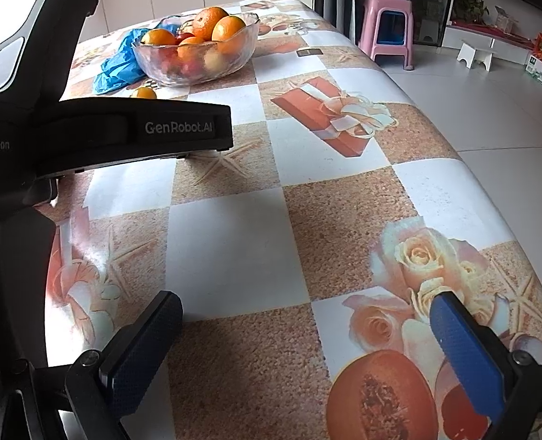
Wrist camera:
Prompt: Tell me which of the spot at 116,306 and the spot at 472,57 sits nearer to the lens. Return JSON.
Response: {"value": "spot at 116,306"}

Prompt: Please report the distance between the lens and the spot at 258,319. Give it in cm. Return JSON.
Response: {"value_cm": 11.3}

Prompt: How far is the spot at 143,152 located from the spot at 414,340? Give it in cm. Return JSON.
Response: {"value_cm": 11.8}

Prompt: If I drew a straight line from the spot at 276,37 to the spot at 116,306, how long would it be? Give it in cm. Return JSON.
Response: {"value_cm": 33.3}

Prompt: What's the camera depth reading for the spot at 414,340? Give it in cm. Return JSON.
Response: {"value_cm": 9.9}

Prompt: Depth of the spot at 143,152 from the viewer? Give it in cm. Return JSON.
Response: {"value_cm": 8.4}

